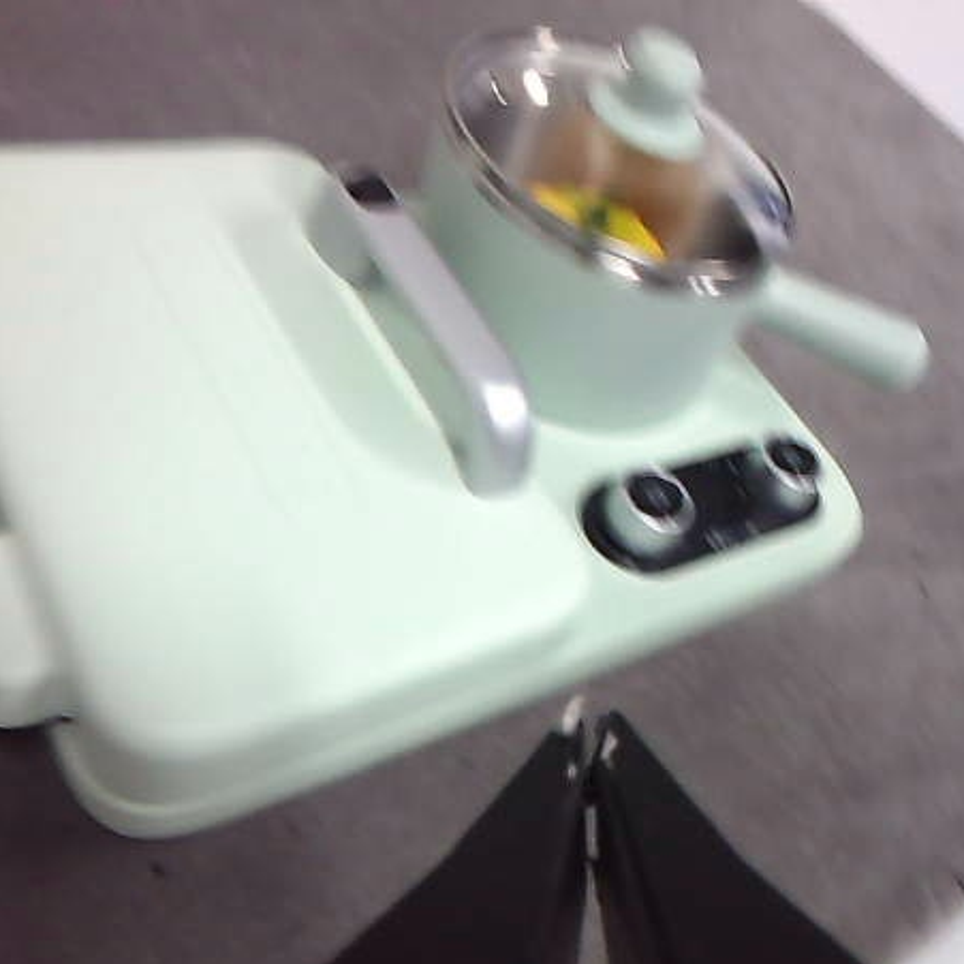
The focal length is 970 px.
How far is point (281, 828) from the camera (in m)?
0.33
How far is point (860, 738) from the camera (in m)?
0.45
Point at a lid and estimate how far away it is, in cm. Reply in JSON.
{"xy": [586, 137], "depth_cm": 40.3}
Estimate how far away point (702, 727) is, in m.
0.42
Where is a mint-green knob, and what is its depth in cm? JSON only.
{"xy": [648, 105], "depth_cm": 38.1}
